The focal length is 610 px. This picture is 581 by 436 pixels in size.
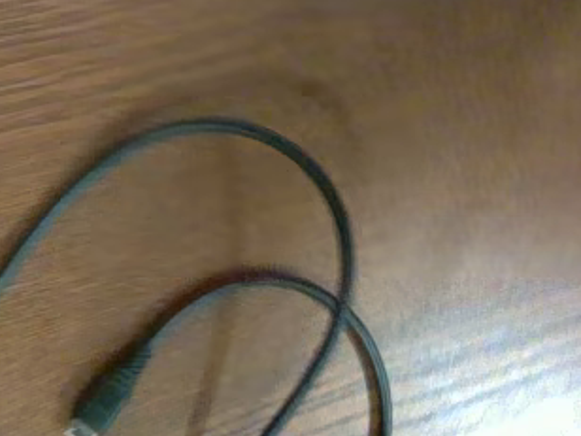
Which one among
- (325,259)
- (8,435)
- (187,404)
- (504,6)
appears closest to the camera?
(8,435)

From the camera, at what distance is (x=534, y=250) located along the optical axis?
0.33 metres

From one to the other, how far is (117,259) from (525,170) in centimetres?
21.1

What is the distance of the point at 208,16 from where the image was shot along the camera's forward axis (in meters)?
0.27

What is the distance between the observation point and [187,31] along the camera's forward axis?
0.856 ft

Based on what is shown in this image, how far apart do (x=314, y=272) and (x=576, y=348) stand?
0.16 meters

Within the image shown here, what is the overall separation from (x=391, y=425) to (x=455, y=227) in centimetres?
10.0

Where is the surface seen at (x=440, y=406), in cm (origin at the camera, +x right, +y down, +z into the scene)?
(7.1, 9.1, 30.5)

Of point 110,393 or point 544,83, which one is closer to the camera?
point 110,393

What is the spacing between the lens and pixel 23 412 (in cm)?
22.2

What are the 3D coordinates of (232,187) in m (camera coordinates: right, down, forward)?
(-0.026, -0.013, 0.266)

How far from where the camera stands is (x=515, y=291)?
327mm

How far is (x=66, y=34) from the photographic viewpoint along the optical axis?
23.9 cm

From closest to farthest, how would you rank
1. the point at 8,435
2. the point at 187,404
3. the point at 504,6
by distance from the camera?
the point at 8,435, the point at 187,404, the point at 504,6

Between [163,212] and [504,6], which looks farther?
[504,6]

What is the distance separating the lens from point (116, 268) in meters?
0.24

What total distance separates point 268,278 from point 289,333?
0.03 metres

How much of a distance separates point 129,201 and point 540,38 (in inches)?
9.02

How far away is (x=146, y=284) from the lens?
0.25 m

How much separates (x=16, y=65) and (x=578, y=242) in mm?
289

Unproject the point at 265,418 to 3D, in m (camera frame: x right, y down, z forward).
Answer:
(-0.011, 0.088, 0.266)

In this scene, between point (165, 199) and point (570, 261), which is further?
point (570, 261)

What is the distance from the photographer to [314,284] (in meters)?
0.28
